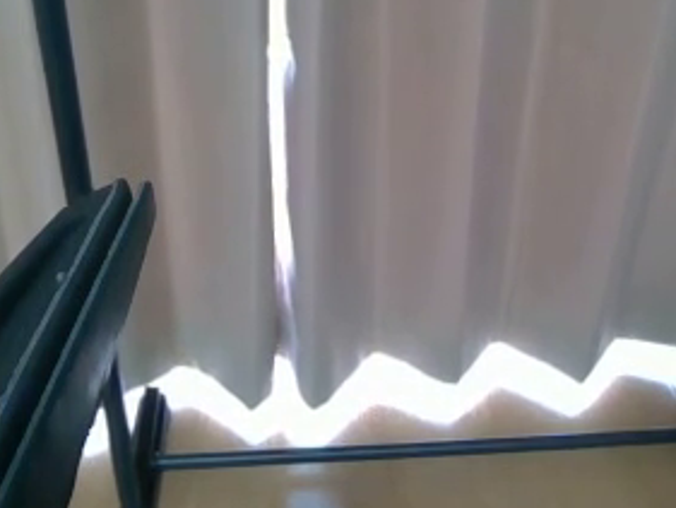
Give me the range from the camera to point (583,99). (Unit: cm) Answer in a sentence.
Point (583,99) appears at a camera distance of 84.2 centimeters.

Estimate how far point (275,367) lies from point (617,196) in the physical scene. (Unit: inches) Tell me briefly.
Straight-line distance, point (617,196) to point (275,367): 19.0 inches.

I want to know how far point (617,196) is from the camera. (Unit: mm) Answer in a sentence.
Point (617,196) appears at a camera distance of 906 millimeters.

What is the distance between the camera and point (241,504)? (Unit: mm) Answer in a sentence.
The estimated depth of point (241,504) from the camera is 934 millimeters.

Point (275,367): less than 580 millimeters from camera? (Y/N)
N

